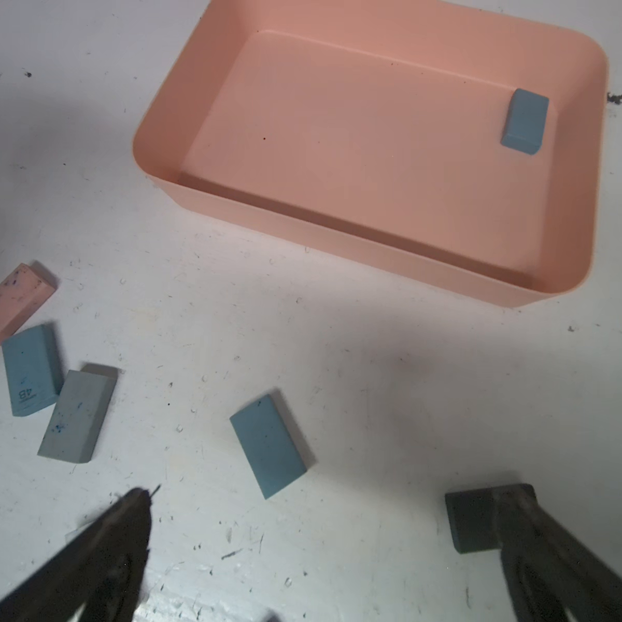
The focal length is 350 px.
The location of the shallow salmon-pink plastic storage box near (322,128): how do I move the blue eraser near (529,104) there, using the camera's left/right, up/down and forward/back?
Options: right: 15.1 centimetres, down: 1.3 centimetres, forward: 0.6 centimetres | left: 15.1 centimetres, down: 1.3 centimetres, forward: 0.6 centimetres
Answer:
left: 15.1 centimetres, down: 1.3 centimetres, forward: 0.6 centimetres
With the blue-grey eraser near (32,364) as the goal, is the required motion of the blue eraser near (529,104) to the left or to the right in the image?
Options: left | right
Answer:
left
